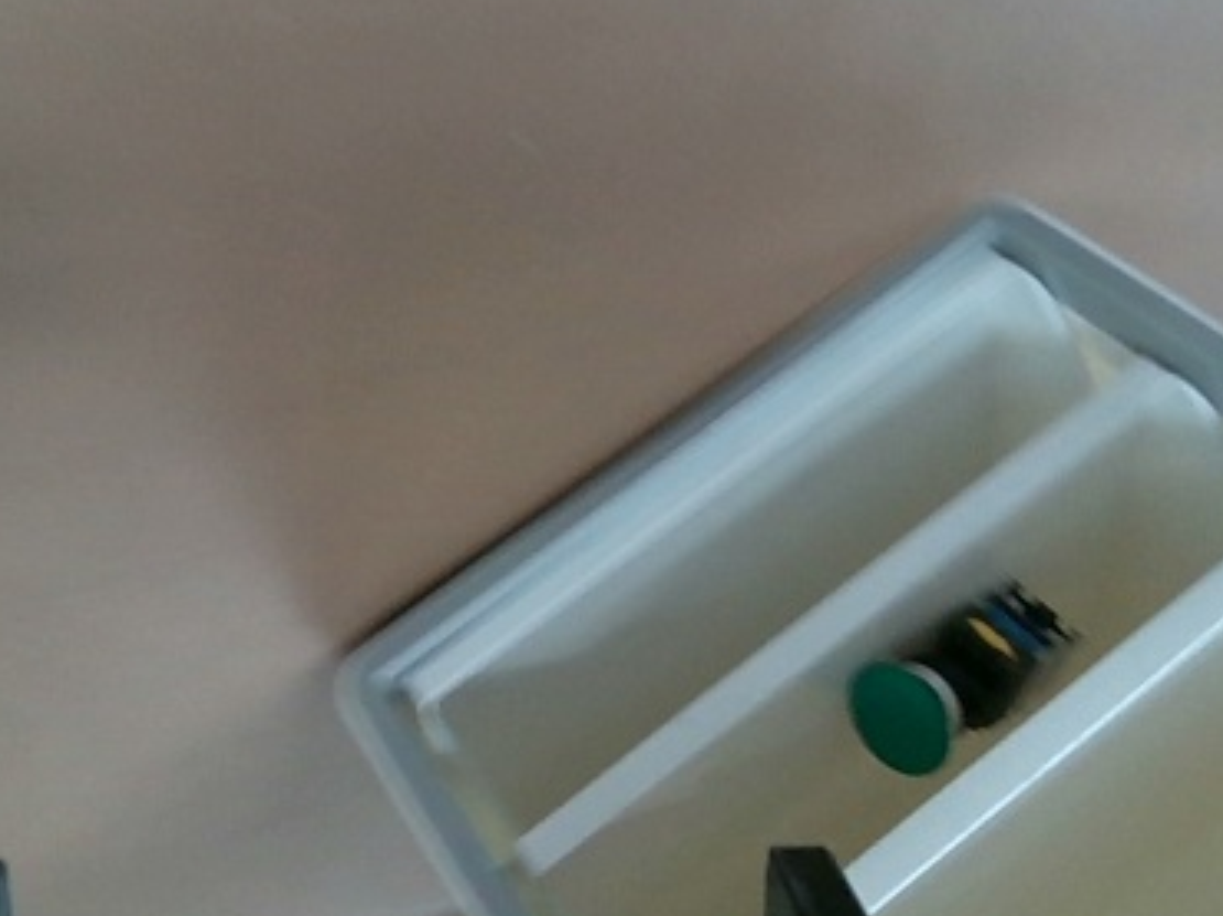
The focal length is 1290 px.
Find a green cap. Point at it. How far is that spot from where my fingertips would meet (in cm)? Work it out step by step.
Where the fingertips would meet: pixel (396, 882), depth ≈ 16.4 cm
Green cap: pixel (904, 706), depth ≈ 42.4 cm
Ahead = object depth - fingertip depth = 42.4 - 16.4 = 26.0 cm
Right of the fingertips ≈ 15.2 cm
Down from the fingertips ≈ 4.0 cm
Straight-line distance = √(ahead² + right² + down²) = √(26.0² + 15.2² + 4.0²) = 30.4 cm
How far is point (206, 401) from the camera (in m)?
0.32
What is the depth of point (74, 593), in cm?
34.1
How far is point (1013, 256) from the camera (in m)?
0.43
